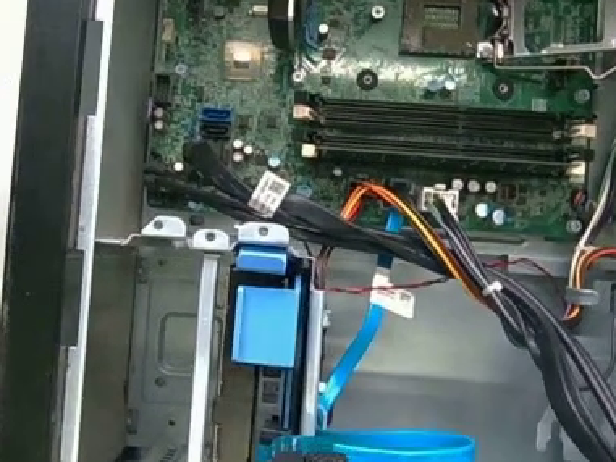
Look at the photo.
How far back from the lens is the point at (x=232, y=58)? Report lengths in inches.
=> It's about 14.2 inches away.
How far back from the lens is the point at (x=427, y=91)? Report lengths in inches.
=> It's about 14.2 inches away.
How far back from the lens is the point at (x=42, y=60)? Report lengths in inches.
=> It's about 7.9 inches away.
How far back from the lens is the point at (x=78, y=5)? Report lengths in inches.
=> It's about 8.0 inches away.
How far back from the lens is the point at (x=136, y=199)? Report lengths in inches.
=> It's about 13.4 inches away.
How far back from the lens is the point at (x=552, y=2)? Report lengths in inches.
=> It's about 14.3 inches away.
